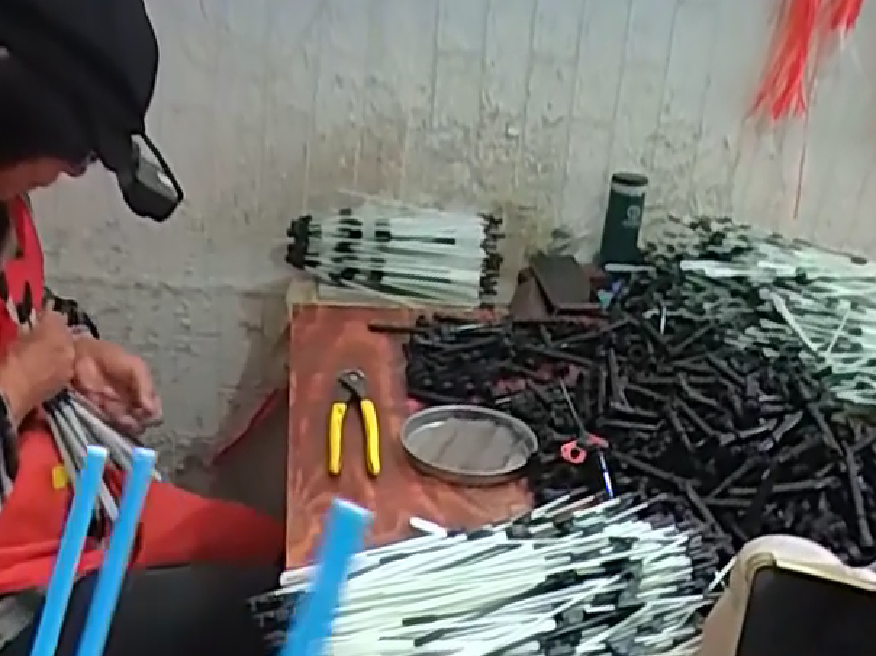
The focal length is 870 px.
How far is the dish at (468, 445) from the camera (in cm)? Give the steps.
Edges: (400, 431), (537, 453)
Actual size across the line of sight ≈ 13.8 cm
Apparent size = √((537 − 400)² + (453 − 431)²) = 139 px
Distance = focal length × actual size ÷ apparent size = 870 × 13.8 ÷ 139 = 86.4 cm
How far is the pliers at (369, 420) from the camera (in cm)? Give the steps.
Edges: (340, 373), (340, 473)
Actual size across the line of sight ≈ 10.3 cm
Apparent size = 473 − 373 = 100 px
Distance = focal length × actual size ÷ apparent size = 870 × 10.3 ÷ 100 = 89.6 cm
